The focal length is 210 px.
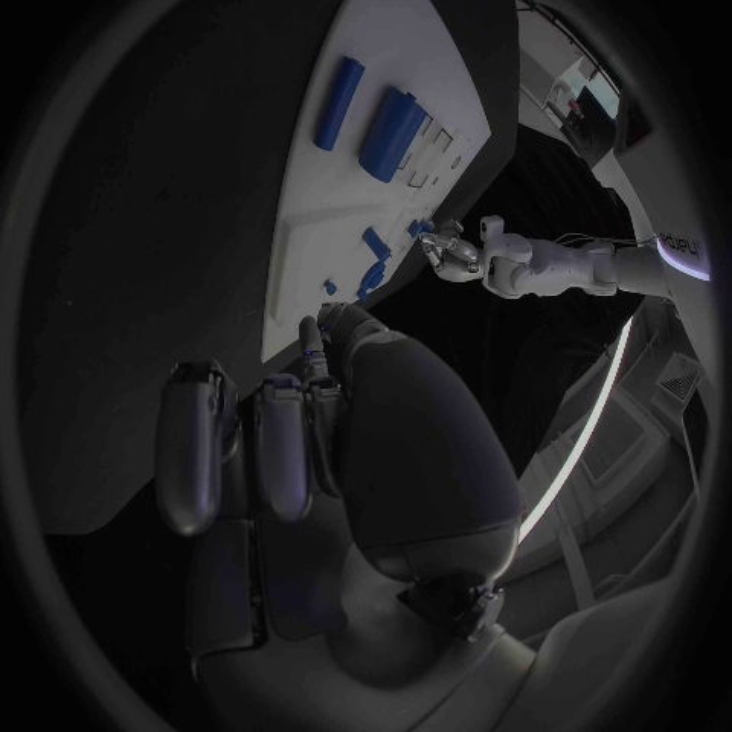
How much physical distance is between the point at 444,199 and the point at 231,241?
0.421m

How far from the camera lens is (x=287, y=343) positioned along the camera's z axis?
32.6 centimetres

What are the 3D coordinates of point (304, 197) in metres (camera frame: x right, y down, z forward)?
(-0.044, -0.104, 0.135)

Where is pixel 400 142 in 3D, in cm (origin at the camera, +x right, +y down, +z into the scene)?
(2.9, -13.2, 11.6)

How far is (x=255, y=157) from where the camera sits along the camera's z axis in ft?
0.281

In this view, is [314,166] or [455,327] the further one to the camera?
[455,327]

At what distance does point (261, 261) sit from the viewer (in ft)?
0.514

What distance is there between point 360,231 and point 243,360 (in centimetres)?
20.1

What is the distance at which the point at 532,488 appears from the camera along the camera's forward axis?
7.868 ft

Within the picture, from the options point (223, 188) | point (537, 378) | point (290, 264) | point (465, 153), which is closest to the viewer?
point (223, 188)

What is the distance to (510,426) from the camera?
89.2 centimetres

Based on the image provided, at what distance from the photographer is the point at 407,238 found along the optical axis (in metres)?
0.383

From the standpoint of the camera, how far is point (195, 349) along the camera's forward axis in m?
0.157

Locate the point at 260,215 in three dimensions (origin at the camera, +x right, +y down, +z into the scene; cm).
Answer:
(-7.2, -8.5, 12.1)

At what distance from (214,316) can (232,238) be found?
6.6 cm

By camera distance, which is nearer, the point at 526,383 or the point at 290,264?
the point at 290,264

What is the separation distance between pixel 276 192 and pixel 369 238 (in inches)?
5.04

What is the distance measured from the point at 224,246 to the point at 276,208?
1.73 inches

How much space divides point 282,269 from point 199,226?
0.079 meters

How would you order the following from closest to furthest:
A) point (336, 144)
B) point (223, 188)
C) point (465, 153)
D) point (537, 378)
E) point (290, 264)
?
point (223, 188) → point (336, 144) → point (290, 264) → point (465, 153) → point (537, 378)

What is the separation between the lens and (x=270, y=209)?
4.91 inches

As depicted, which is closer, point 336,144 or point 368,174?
point 336,144

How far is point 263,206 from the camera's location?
0.117 metres
